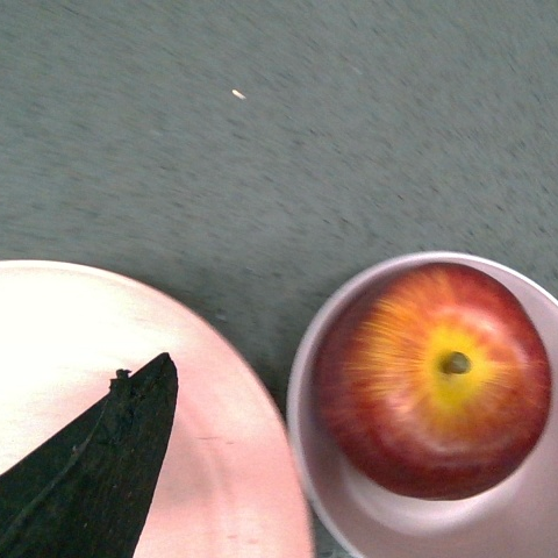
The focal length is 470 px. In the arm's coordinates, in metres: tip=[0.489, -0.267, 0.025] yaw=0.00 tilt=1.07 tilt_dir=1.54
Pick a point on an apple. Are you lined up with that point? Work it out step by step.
Apple: pixel (433, 369)
Spot straight below the gripper: (341, 427)
Offset right in the picture ~ 0.025 m
Offset up in the picture ~ 0.013 m
Picture right, in the arm's axes = (cos(yaw), sin(yaw)) = (cos(0.00), sin(0.00)) = (1.000, 0.000)
Picture up, in the arm's axes = (-sin(yaw), cos(yaw)) = (0.000, 1.000)
Move = offset right * picture right + offset up * picture up = 0.025 * (1.000, 0.000) + 0.013 * (0.000, 1.000) = (0.025, 0.013) m
Target = tip + move = (0.489, -0.267) + (0.025, 0.013) = (0.514, -0.254) m
Distance to move = sqrt(0.025**2 + 0.013**2) = 0.028 m
Lined up (within 0.02 m)? 0.028 >= 0.02, so no
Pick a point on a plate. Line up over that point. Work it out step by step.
Plate: pixel (43, 331)
Spot straight below the gripper: (341, 427)
Offset right in the picture ~ -0.118 m
Offset up in the picture ~ 0.043 m
Picture right, in the arm's axes = (cos(yaw), sin(yaw)) = (cos(0.00), sin(0.00)) = (1.000, 0.000)
Picture up, in the arm's axes = (-sin(yaw), cos(yaw)) = (0.000, 1.000)
Move = offset right * picture right + offset up * picture up = -0.118 * (1.000, 0.000) + 0.043 * (0.000, 1.000) = (-0.118, 0.043) m
Target = tip + move = (0.489, -0.267) + (-0.118, 0.043) = (0.371, -0.224) m
Distance to move = sqrt((-0.118)**2 + 0.043**2) = 0.126 m
Lined up before moving (within 0.02 m)? 0.126 >= 0.02, so no
